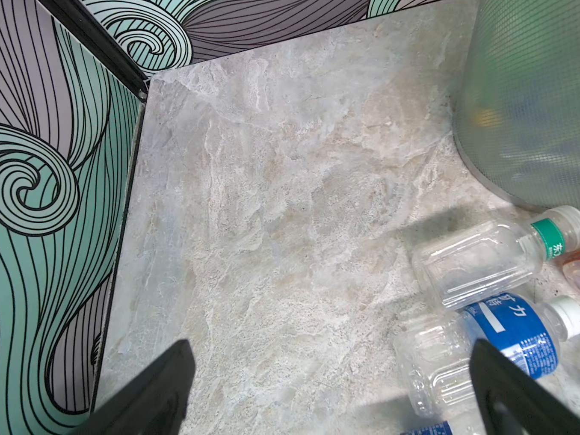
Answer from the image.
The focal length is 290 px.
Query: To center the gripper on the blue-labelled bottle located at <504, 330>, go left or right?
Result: right
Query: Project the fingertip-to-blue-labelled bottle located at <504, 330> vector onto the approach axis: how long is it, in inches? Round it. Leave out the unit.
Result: 4
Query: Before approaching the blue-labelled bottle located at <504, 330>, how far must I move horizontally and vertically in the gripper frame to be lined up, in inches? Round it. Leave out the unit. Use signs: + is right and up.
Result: 5, -5
